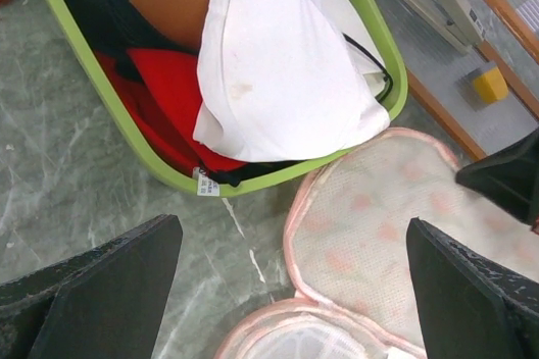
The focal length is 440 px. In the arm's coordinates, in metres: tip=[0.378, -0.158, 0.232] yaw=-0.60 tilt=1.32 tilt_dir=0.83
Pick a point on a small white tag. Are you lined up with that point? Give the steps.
Small white tag: at (207, 187)
Where the gripper would land if lowered vertically: (159, 296)
Error right in the picture ~ 0.006 m
Error up in the picture ~ 0.061 m
Picture right, in the arm's axes = (cos(yaw), sin(yaw)) = (cos(-0.60), sin(-0.60)) = (0.825, -0.565)
Picture up, in the arm's axes = (-sin(yaw), cos(yaw)) = (0.565, 0.825)
Move = error right * picture right + error up * picture up = 0.006 * (0.825, -0.565) + 0.061 * (0.565, 0.825) = (0.039, 0.047) m
Goal = tip + move = (0.378, -0.158) + (0.039, 0.047) = (0.417, -0.111) m
Length of the move = sqrt(0.039**2 + 0.047**2) = 0.061 m
Lined up (within 0.02 m)? 0.061 >= 0.02, so no
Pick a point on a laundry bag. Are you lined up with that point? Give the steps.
Laundry bag: at (322, 355)
Where the gripper would land if lowered vertically: (159, 296)
Error right in the picture ~ 0.139 m
Error up in the picture ~ -0.040 m
Picture right, in the arm's axes = (cos(yaw), sin(yaw)) = (cos(-0.60), sin(-0.60)) = (0.825, -0.565)
Picture up, in the arm's axes = (-sin(yaw), cos(yaw)) = (0.565, 0.825)
Move = error right * picture right + error up * picture up = 0.139 * (0.825, -0.565) + (-0.040) * (0.565, 0.825) = (0.092, -0.112) m
Goal = tip + move = (0.378, -0.158) + (0.092, -0.112) = (0.470, -0.270) m
Length of the move = sqrt(0.092**2 + (-0.112)**2) = 0.145 m
Lined up (within 0.02 m)? 0.145 >= 0.02, so no
